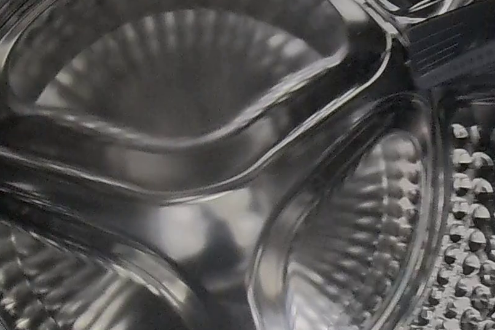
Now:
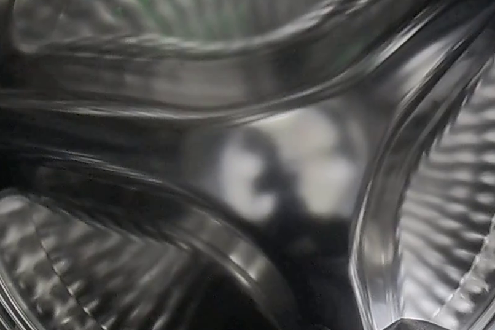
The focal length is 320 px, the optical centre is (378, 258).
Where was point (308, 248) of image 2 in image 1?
[219, 284]
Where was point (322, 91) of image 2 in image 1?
[237, 181]
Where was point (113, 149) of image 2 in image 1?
[81, 201]
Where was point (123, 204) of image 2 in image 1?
[86, 242]
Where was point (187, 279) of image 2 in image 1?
[129, 299]
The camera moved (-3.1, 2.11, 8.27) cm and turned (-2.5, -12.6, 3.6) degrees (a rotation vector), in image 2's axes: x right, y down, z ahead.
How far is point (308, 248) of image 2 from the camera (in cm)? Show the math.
Match in image 1: (219, 284)
Lens distortion: too large to triangulate
Depth: about 18.0 cm
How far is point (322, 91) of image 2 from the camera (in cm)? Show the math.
Match in image 1: (237, 181)
Lens distortion: too large to triangulate
Depth: about 15.5 cm
